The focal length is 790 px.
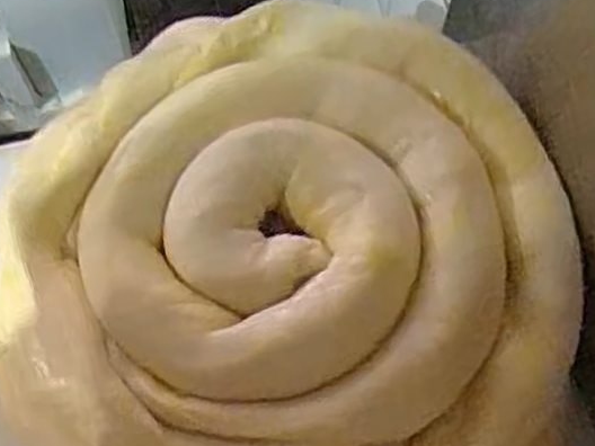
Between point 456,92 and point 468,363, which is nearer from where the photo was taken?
point 468,363

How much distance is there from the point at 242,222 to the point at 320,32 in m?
0.164

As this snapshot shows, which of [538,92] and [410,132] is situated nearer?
[410,132]

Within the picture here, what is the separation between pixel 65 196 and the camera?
1.807 feet

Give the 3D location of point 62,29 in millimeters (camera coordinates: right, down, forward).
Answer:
(-334, -270, 1145)

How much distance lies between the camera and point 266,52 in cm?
59.9

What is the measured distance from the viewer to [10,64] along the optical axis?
1134mm

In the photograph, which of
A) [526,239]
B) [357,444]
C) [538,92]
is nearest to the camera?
[357,444]

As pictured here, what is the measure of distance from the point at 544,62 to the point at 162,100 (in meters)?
0.347

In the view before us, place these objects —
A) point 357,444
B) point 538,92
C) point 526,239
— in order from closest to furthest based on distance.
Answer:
point 357,444, point 526,239, point 538,92

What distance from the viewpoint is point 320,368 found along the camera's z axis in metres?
0.490

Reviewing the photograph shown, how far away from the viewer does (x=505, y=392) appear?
515 millimetres

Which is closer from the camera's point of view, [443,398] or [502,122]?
[443,398]

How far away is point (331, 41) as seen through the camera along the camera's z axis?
594mm

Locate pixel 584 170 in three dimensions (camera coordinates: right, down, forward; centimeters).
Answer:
(26.3, -4.5, 76.0)

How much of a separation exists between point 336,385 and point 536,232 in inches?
6.69

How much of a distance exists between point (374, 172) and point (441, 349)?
0.125 meters

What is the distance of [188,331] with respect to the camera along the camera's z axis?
1.610 ft

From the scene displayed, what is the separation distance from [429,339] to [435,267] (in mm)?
46

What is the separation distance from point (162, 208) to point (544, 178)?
0.258 meters

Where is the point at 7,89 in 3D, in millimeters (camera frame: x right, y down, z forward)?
(-423, -191, 1159)

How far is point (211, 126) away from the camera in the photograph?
1.858ft

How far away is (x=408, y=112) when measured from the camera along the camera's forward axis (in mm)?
541
